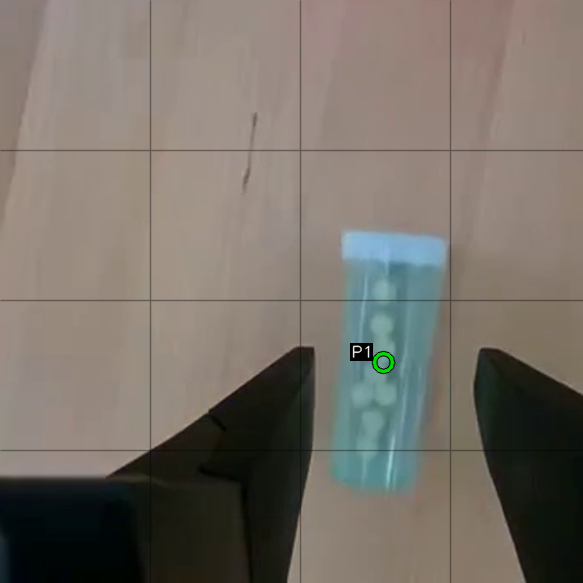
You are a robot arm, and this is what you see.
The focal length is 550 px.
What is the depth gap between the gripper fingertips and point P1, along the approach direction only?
~3.8 centimeters

